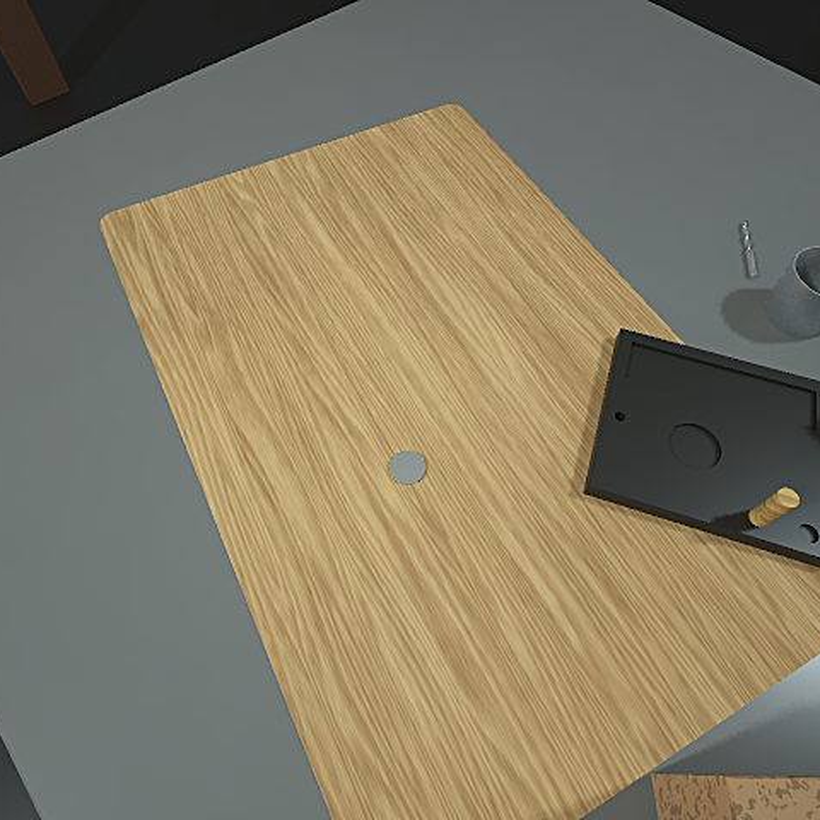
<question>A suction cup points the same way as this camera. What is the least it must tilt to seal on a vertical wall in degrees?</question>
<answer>60</answer>
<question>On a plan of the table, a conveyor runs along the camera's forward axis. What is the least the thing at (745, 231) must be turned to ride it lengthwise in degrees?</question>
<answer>6</answer>
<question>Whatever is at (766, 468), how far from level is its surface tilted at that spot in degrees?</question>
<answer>0</answer>
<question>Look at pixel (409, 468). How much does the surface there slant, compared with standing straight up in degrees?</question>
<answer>90</answer>
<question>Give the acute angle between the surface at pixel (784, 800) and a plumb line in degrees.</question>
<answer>90</answer>
